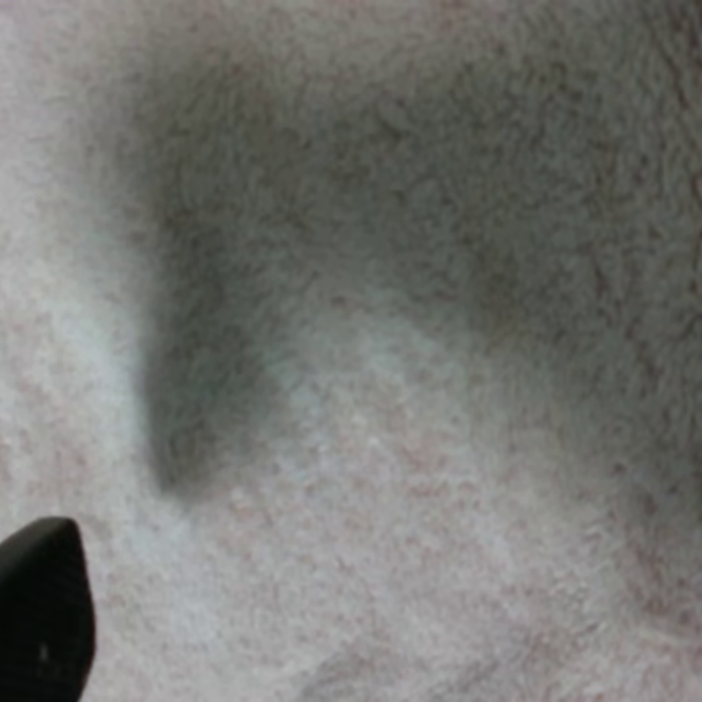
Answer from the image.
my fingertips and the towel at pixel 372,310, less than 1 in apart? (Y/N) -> N
